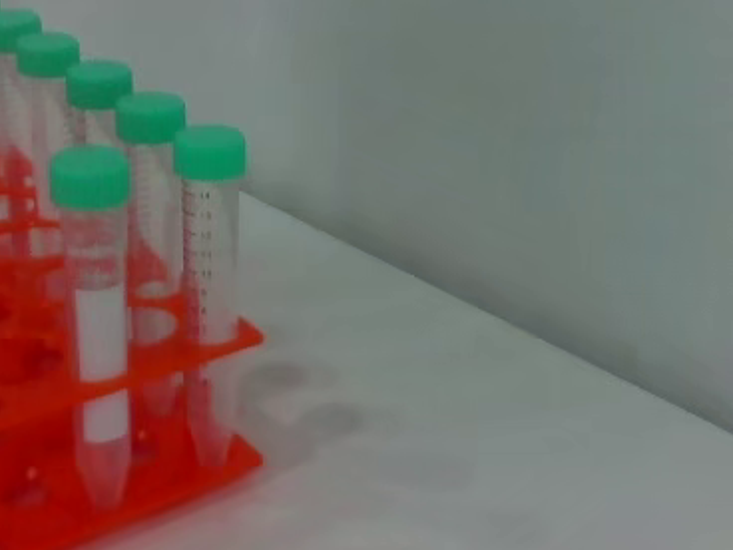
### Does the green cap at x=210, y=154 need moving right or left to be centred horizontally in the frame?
Right.

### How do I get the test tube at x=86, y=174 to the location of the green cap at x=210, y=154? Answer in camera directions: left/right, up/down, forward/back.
Right: 0.028 m, up: 0.006 m and forward: 0.023 m.

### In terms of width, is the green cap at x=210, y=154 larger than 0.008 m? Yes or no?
Yes.

